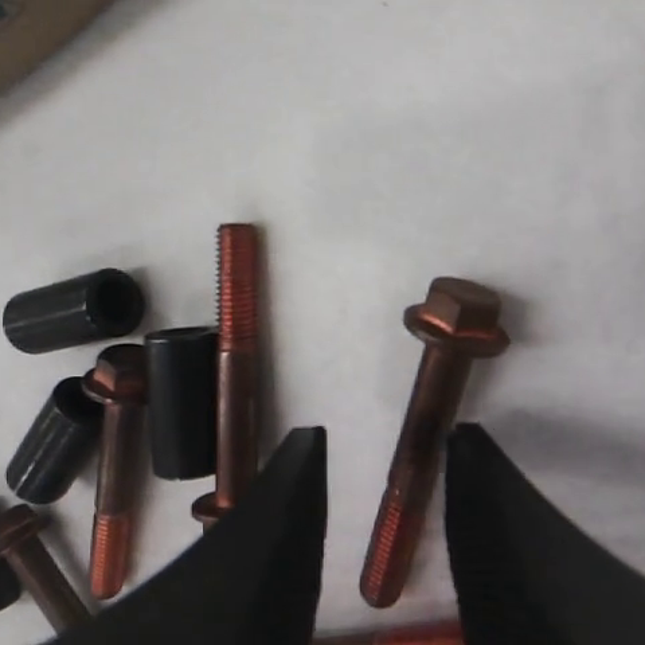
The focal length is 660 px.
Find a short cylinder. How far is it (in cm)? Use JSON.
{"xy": [98, 305], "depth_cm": 15.6}
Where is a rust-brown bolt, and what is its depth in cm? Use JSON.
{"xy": [457, 325], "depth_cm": 11.8}
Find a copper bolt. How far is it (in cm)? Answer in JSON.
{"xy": [238, 238], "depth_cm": 14.5}
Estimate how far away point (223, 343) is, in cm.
14.6
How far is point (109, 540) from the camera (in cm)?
16.6
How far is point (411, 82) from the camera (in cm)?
13.2
